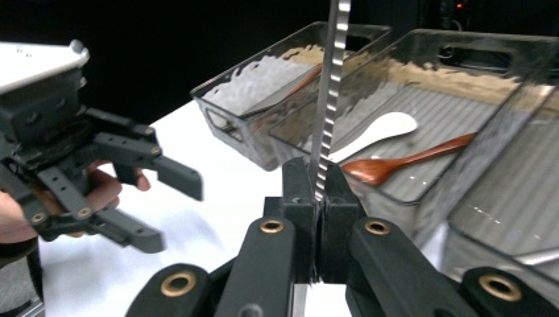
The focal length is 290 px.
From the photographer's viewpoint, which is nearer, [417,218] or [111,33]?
[417,218]

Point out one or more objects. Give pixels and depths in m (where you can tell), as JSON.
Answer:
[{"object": "spoon bin", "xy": [463, 79], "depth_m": 0.360}, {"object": "serrated blade", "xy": [328, 99]}]

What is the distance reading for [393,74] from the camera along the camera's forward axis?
1.261 feet

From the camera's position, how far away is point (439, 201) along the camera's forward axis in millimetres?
208

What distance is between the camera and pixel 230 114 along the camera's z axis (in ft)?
1.075

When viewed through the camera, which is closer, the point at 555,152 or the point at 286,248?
the point at 286,248

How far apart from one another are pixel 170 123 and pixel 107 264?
27.4cm

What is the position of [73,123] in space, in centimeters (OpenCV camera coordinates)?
(-15.6, -2.7, 21.5)

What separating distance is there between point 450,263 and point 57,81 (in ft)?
0.936

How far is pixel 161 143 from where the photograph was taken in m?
0.473

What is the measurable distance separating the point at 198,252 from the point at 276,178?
0.384 ft

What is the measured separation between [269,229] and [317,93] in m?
0.293

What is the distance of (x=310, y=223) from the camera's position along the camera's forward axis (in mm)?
75

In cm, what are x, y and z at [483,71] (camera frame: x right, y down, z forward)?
(24.5, -10.4, 34.2)

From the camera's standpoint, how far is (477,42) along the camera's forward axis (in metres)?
0.327

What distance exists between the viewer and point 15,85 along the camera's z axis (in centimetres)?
16.7

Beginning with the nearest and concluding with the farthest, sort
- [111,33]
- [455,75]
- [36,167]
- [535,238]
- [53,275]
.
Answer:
1. [36,167]
2. [535,238]
3. [53,275]
4. [455,75]
5. [111,33]

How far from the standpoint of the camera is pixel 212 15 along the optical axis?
30.90 inches
